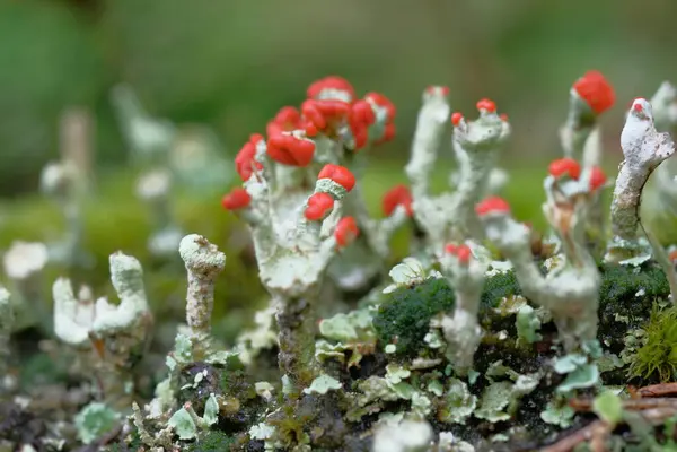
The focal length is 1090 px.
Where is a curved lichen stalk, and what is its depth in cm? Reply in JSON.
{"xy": [296, 253], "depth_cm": 7.5}
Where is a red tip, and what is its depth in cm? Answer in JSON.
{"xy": [330, 85], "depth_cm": 9.1}
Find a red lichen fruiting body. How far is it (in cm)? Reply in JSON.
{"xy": [290, 149], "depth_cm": 8.2}
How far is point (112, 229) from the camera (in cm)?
12.2
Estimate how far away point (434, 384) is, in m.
0.076
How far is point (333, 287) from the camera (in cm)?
9.5
